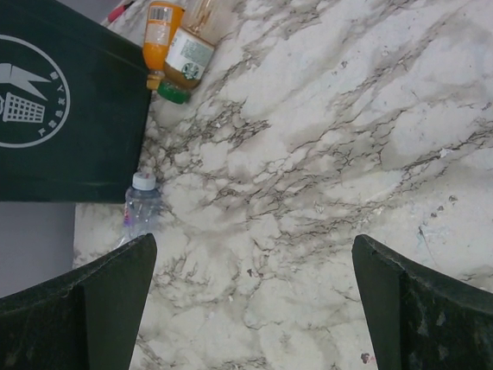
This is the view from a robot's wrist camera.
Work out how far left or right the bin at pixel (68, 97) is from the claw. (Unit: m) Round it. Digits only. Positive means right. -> -0.26
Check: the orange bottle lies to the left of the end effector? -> yes
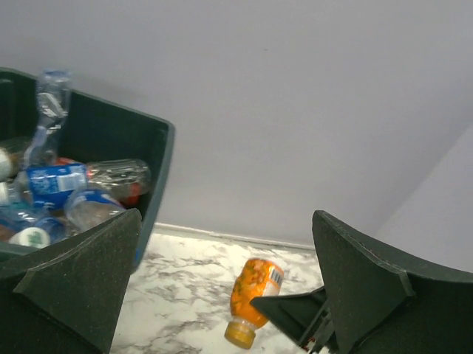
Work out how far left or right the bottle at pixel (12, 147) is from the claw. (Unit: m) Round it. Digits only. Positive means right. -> -0.33
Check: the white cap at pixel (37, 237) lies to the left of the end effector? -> yes
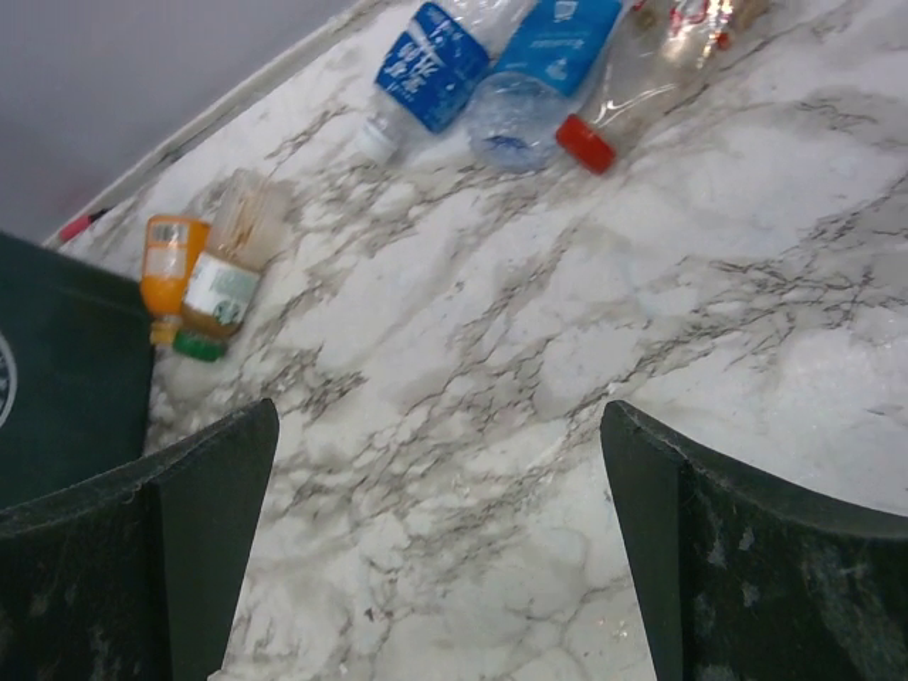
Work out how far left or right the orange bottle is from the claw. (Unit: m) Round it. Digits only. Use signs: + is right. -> -0.25
